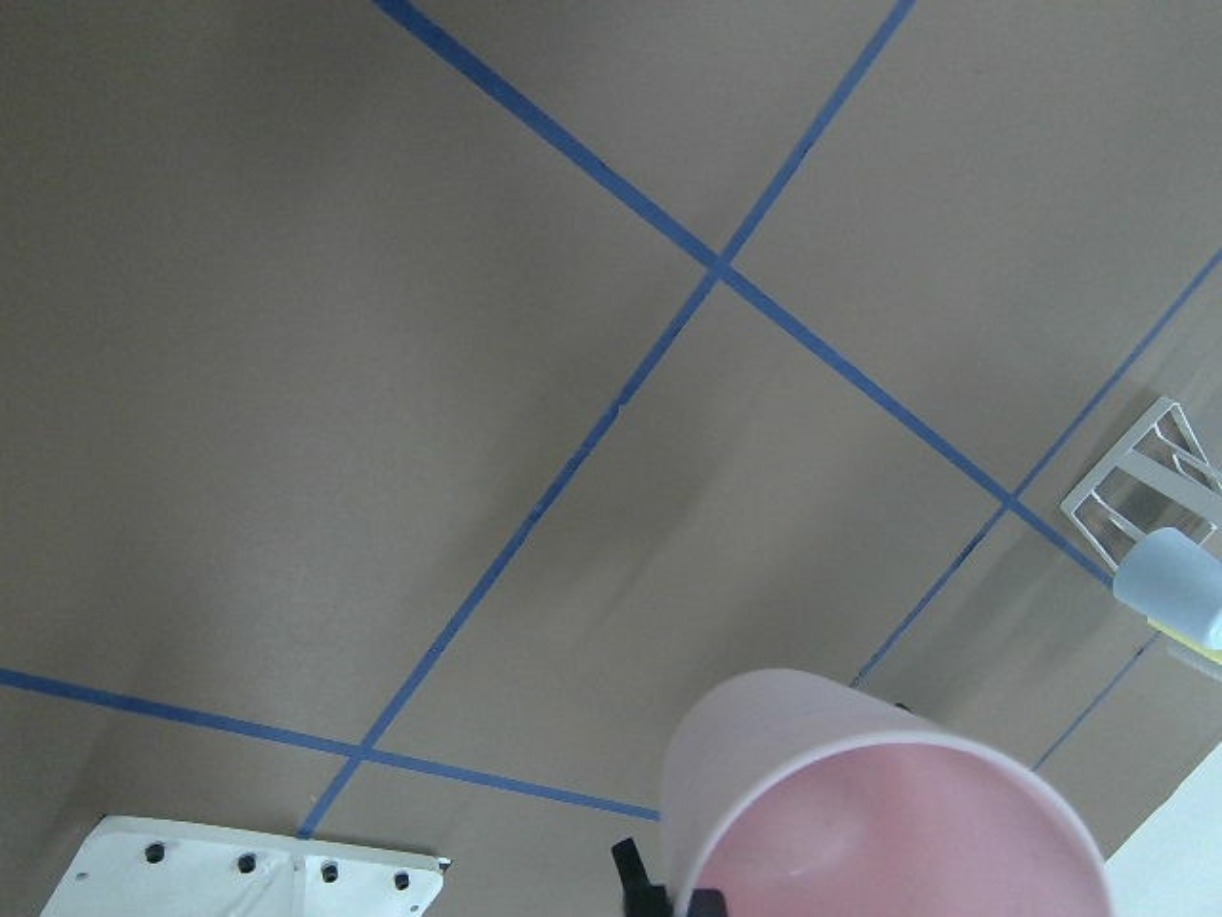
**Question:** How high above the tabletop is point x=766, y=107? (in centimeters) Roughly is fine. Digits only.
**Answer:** 0

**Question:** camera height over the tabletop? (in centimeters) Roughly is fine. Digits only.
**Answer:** 44

